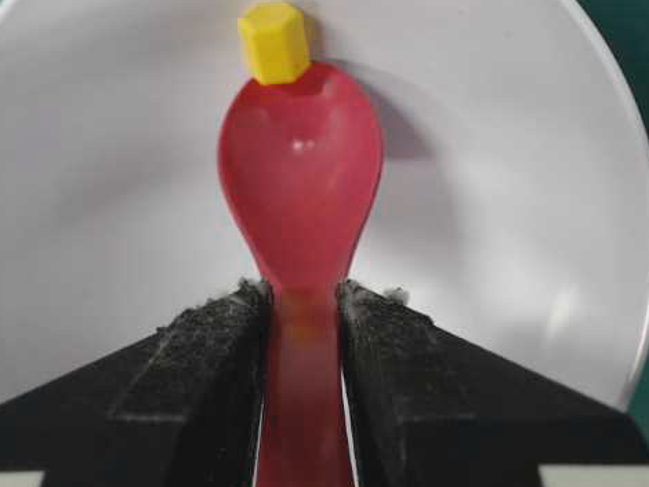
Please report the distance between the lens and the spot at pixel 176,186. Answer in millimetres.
approximately 241 millimetres
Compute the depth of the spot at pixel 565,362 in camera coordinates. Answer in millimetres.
approximately 188 millimetres
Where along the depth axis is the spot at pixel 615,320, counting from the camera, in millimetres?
approximately 180 millimetres
